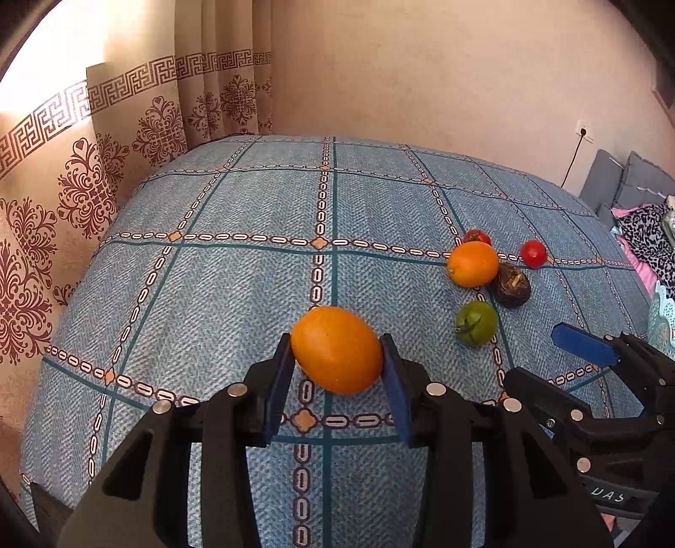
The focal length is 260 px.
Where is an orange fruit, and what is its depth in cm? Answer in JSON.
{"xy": [333, 345], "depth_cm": 10.2}
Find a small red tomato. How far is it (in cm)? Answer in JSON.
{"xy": [533, 252], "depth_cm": 19.8}
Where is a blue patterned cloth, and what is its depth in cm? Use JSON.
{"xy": [247, 232], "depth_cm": 20.1}
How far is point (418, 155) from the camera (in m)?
0.365
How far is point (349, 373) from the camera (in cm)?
10.1
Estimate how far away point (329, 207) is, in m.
0.231
